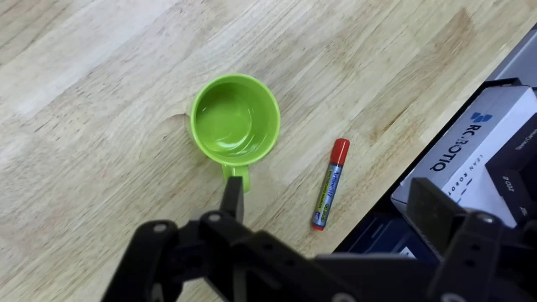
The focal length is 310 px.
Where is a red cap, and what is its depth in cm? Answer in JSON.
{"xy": [339, 151], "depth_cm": 41.8}
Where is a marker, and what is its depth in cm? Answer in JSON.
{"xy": [329, 184], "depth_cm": 41.4}
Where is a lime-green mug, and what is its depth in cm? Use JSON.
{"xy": [235, 119], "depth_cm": 37.4}
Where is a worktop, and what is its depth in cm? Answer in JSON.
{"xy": [105, 167], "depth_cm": 34.0}
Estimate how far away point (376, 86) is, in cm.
44.7
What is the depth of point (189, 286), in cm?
38.1
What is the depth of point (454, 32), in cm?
48.6
